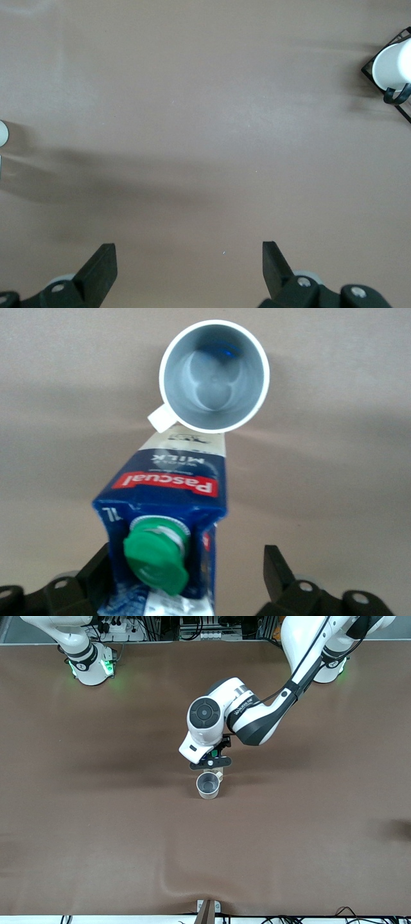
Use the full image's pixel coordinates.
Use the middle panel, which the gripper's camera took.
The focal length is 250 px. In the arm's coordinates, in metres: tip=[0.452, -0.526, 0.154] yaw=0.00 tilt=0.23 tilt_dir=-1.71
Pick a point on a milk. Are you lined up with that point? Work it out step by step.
Milk: at (168, 501)
Going straight down, the gripper lands at: (202, 474)
Offset right in the picture: about -0.004 m
Offset up in the picture: about 0.060 m (as if seen from straight overhead; perspective puts the point's pixel below the landing spot)
Picture right, in the arm's axes = (cos(yaw), sin(yaw)) = (cos(0.00), sin(0.00)) = (1.000, 0.000)
Picture up, in the arm's axes = (-sin(yaw), cos(yaw)) = (0.000, 1.000)
Move = offset right * picture right + offset up * picture up = -0.004 * (1.000, 0.000) + 0.060 * (0.000, 1.000) = (-0.004, 0.060) m
Target = tip + move = (0.452, -0.526) + (-0.004, 0.060) = (0.448, -0.466) m
Length of the move = sqrt((-0.004)^2 + 0.060^2) = 0.060 m
Lined up (within 0.02 m)? 0.060 >= 0.02, so no
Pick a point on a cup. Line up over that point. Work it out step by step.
Cup: at (213, 375)
Going straight down, the gripper lands at: (202, 474)
Offset right in the picture: about 0.015 m
Offset up in the picture: about 0.118 m
Picture right, in the arm's axes = (cos(yaw), sin(yaw)) = (cos(0.00), sin(0.00)) = (1.000, 0.000)
Picture up, in the arm's axes = (-sin(yaw), cos(yaw)) = (0.000, 1.000)
Move = offset right * picture right + offset up * picture up = 0.015 * (1.000, 0.000) + 0.118 * (0.000, 1.000) = (0.015, 0.118) m
Target = tip + move = (0.452, -0.526) + (0.015, 0.118) = (0.467, -0.408) m
Length of the move = sqrt(0.015^2 + 0.118^2) = 0.119 m
Already lined up (within 0.02 m)? 0.119 >= 0.02, so no
